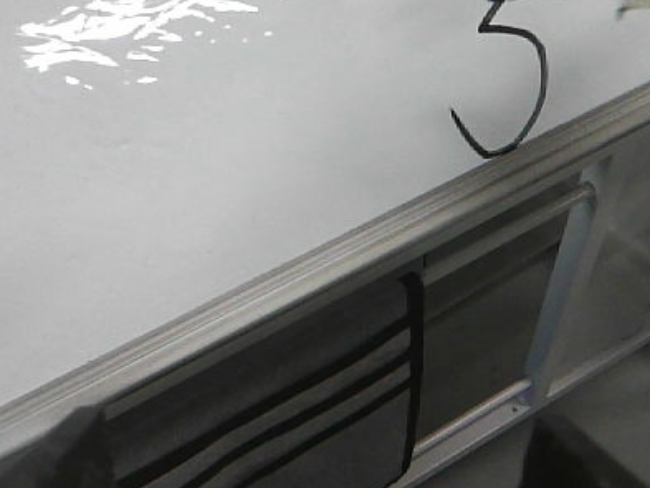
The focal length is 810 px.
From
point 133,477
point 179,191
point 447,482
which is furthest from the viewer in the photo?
point 447,482

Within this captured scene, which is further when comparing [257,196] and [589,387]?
[589,387]

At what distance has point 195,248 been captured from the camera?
13.28 inches

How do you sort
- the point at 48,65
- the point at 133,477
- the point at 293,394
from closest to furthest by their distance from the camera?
the point at 48,65 < the point at 133,477 < the point at 293,394

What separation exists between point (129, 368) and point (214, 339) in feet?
0.119

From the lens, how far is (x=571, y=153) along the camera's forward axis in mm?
401

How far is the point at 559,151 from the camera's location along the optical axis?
39.9 cm

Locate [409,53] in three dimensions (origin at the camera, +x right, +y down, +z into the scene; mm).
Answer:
(37, -84, 358)

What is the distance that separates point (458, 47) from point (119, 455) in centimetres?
26.9

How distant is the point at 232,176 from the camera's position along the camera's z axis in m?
0.337

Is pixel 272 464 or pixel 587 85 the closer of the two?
pixel 587 85

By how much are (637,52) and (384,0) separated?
0.142 meters

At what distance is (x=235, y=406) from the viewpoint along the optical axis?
1.505ft

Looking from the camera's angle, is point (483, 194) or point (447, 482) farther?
point (447, 482)

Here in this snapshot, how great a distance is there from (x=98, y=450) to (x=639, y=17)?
1.232ft

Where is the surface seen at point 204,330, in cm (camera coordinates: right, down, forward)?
(-5.1, 3.6, 34.4)

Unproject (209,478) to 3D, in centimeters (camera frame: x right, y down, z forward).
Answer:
(-7.0, 14.2, 49.5)

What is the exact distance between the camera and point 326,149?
1.155ft

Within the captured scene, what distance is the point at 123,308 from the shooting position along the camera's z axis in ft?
1.083

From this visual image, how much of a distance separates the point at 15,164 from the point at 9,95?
25 mm

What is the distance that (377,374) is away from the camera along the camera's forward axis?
20.65 inches

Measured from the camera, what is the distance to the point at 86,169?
0.314 m
